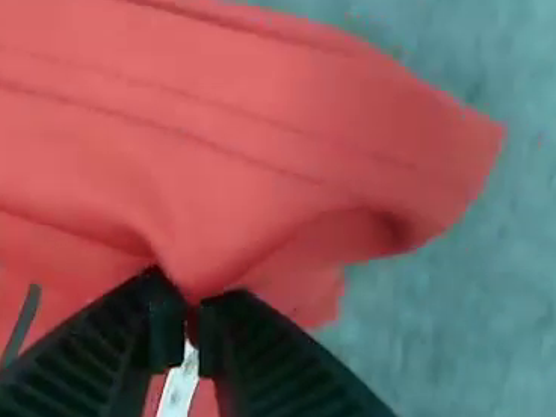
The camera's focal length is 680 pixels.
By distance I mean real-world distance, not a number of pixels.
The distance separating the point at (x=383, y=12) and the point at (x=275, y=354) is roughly 191 millimeters.
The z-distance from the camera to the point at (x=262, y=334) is 115 millimeters.
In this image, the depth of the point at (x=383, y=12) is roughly 266 millimeters.
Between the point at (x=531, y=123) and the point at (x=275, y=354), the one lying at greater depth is the point at (x=531, y=123).
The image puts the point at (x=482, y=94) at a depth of 274 millimeters.
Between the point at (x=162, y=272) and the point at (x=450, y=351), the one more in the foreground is the point at (x=162, y=272).
